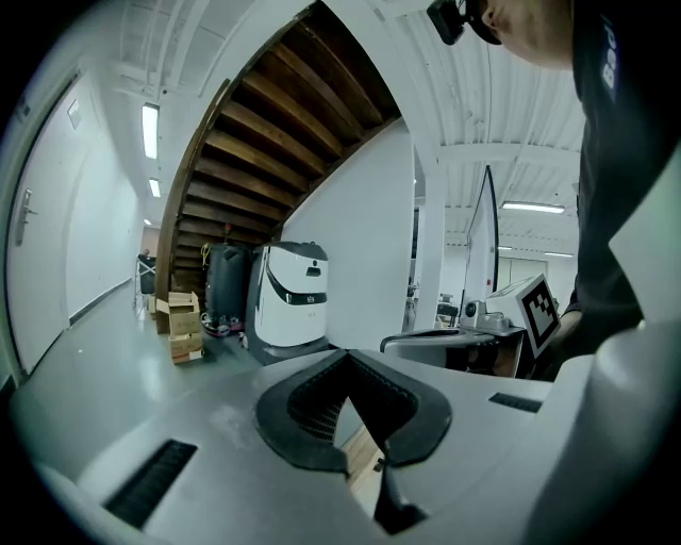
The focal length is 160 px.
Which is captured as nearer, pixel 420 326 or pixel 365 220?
pixel 365 220

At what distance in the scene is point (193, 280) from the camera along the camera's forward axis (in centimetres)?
217.4

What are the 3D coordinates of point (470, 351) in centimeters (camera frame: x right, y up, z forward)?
(11.7, -7.3, 11.5)

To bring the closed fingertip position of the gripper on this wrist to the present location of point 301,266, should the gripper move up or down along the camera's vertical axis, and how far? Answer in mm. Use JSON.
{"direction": "up", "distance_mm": 98}

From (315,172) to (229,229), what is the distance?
1.200m

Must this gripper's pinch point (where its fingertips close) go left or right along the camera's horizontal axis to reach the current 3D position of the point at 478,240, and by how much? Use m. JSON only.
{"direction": "right", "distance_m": 0.916}

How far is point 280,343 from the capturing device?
1.151 meters

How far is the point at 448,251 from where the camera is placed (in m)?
4.640

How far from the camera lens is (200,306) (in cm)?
198.7

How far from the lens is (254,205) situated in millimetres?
1722

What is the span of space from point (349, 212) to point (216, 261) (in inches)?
62.63

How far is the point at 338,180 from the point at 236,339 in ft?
7.152

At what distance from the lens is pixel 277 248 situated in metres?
1.239

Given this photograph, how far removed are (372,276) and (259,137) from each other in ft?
5.329

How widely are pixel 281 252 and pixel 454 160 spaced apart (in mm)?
2251

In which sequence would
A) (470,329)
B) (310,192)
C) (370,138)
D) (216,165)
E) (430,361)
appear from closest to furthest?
1. (430,361)
2. (470,329)
3. (216,165)
4. (370,138)
5. (310,192)

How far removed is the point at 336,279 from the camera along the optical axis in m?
1.634

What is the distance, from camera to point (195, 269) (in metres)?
2.171

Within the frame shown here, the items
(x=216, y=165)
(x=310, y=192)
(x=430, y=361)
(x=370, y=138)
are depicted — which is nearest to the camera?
(x=430, y=361)

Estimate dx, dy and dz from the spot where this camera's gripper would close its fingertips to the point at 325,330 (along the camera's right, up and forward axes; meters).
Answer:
(-0.189, -0.545, 1.473)

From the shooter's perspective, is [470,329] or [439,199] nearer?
[470,329]

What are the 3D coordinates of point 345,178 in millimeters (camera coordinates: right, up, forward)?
(29, 1080, 1687)

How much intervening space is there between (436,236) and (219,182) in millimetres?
2613

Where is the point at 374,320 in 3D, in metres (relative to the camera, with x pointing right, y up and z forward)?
(0.279, -0.436, 1.385)

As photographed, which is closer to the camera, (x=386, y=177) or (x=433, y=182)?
(x=386, y=177)

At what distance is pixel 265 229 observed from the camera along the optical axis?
6.950 ft

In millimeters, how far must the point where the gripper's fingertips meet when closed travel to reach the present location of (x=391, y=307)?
1293
